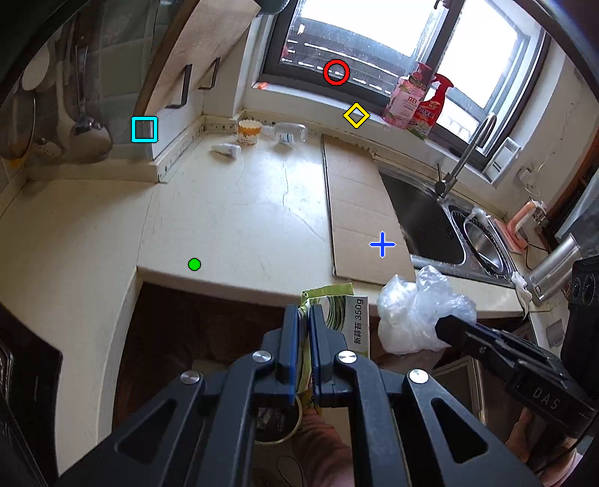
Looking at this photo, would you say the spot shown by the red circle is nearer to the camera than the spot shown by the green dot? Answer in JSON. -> {"value": false}
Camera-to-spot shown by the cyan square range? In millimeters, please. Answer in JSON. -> {"value_mm": 280}
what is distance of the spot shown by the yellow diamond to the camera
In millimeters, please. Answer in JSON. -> {"value_mm": 594}
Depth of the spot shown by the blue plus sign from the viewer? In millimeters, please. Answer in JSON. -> {"value_mm": 393}
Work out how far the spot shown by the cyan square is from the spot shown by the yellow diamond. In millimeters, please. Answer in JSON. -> {"value_mm": 579}
